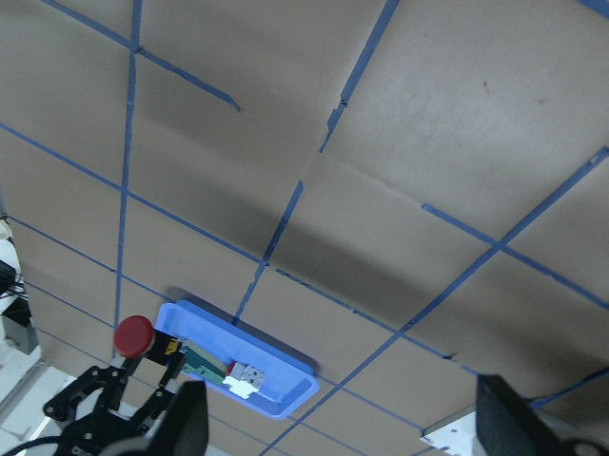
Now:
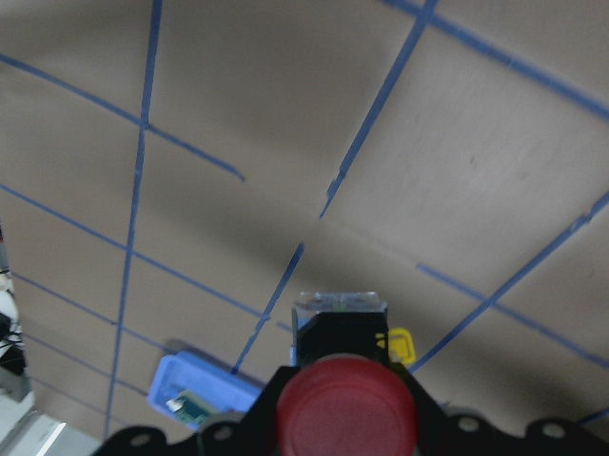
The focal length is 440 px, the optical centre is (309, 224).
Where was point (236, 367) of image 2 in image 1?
[237, 316]
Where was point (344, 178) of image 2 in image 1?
[346, 106]
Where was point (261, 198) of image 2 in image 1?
[258, 130]
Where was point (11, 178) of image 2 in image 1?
[2, 113]
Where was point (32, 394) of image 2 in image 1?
[40, 346]
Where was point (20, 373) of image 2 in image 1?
[26, 324]
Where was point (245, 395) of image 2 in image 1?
[247, 347]
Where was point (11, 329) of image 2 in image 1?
[16, 279]
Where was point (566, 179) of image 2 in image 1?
[589, 103]
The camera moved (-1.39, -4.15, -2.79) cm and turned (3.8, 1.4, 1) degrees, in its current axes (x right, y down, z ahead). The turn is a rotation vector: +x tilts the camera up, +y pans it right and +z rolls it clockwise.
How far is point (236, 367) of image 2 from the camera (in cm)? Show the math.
Same point in image 1: (237, 316)
Lens distortion: small
Without the rotation = (237, 316) rotated by (-3.8, -1.4, -1) degrees = (227, 349)
Parallax in y = 349 - 367 = -18 px
Pixels from centre = 349 - 224 = 125 px
Depth = (focal length × move down - pixels from centre × move ahead) / parallax = (440 × (-4.15) - 125 × (-2.79)) / (-18) = (-1826 - (-348.75)) / (-18) = -1477.25 / (-18) = 82.1 cm
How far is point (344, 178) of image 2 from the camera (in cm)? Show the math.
Same point in image 1: (346, 106)
Lens distortion: small
Without the rotation = (346, 106) rotated by (-3.8, -1.4, -1) degrees = (333, 136)
Parallax in y = 136 - 178 = -42 px
Pixels from centre = 136 - 224 = -88 px
Depth = (focal length × move down - pixels from centre × move ahead) / parallax = (440 × (-4.15) - (-88) × (-2.79)) / (-42) = (-1826 - 245.52) / (-42) = -2071.52 / (-42) = 49.3 cm
